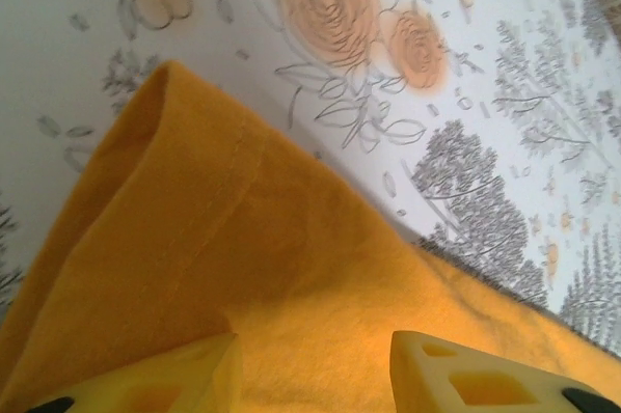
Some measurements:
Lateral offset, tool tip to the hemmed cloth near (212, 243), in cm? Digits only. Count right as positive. -2.3
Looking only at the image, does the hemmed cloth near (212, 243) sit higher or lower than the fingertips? higher
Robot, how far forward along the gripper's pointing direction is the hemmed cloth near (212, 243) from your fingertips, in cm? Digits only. 0.7
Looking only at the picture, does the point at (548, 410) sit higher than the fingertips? no
